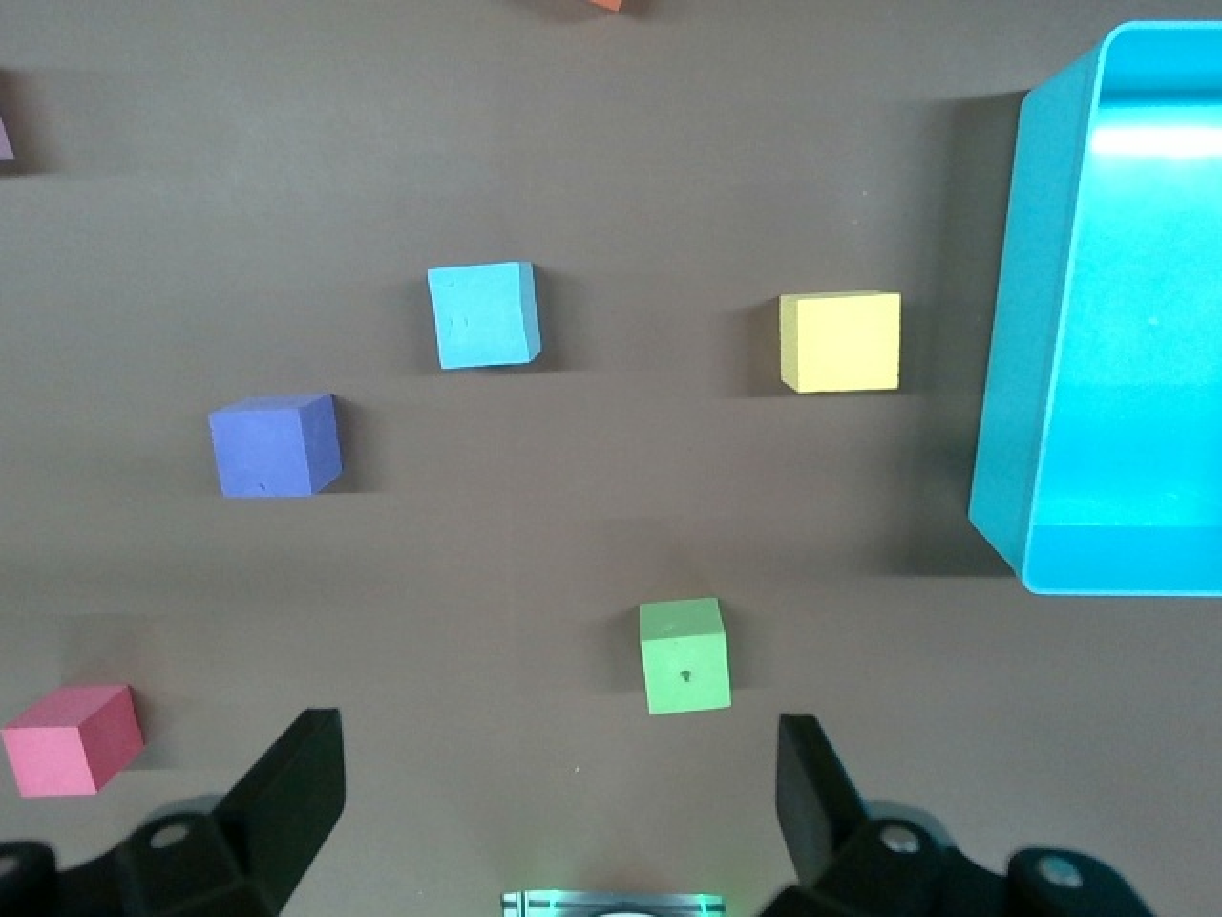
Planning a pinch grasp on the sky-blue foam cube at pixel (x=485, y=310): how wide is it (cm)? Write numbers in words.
six centimetres

